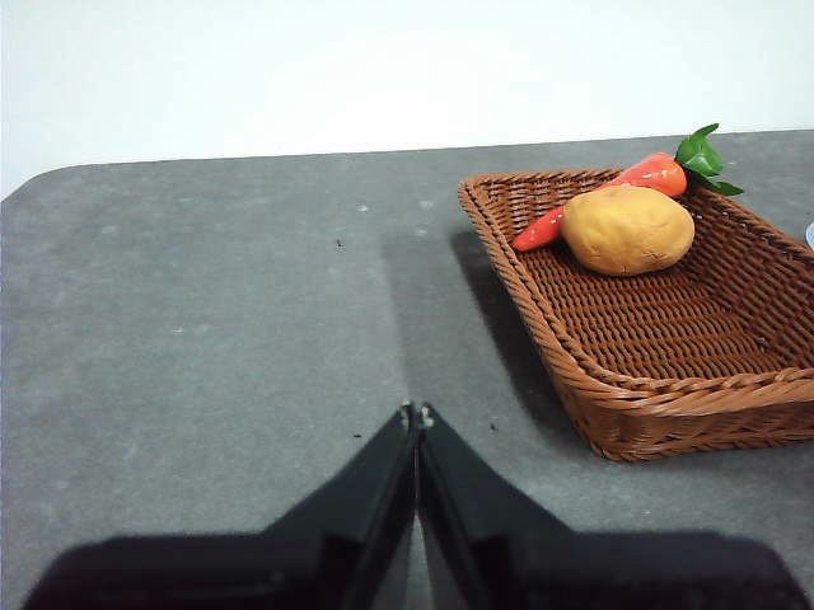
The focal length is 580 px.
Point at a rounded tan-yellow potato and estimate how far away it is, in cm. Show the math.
Pixel: (620, 229)
Endpoints: (562, 230), (693, 230)
Size in pixels = 693 - 562 = 131 px
Real size ~ 8.9 cm
Depth = focal length * real size / size in pixels = 580 * 8.9 / 131 = 39.4 cm
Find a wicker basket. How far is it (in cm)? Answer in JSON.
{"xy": [688, 356], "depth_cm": 34.8}
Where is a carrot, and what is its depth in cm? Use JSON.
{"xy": [663, 172], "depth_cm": 45.1}
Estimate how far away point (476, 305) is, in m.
0.41
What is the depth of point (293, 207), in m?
0.57
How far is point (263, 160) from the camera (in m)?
0.70
